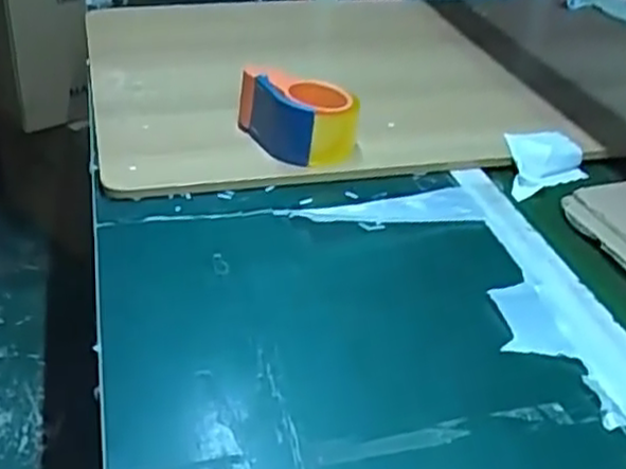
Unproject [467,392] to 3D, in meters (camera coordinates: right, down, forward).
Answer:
(0.121, 0.124, 0.609)

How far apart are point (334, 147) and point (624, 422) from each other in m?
0.430

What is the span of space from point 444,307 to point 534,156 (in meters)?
0.317

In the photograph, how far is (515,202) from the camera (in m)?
0.862

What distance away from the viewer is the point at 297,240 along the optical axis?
2.516ft

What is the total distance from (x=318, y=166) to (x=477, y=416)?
15.04 inches

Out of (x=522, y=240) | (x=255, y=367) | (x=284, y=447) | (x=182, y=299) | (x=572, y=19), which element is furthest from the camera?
(x=572, y=19)

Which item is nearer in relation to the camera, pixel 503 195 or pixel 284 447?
pixel 284 447

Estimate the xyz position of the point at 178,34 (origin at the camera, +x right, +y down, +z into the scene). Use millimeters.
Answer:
(-217, -323, 1216)

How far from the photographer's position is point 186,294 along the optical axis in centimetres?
70.1

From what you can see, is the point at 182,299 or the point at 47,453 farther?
the point at 47,453

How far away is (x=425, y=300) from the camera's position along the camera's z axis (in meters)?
0.703

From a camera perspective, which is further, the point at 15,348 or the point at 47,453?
the point at 15,348

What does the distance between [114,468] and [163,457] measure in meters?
0.034

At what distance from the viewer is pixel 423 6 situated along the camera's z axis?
1396 mm

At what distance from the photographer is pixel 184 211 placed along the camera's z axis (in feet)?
2.630

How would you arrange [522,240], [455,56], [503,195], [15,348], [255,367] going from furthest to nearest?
[15,348] → [455,56] → [503,195] → [522,240] → [255,367]

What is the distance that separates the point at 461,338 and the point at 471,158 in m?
0.324

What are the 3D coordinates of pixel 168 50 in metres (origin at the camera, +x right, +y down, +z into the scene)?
(-0.225, -0.288, 1.177)

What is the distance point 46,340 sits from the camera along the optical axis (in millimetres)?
1716

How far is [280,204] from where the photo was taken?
82.5 cm

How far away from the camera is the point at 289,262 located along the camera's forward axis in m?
0.738

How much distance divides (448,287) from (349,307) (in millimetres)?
98
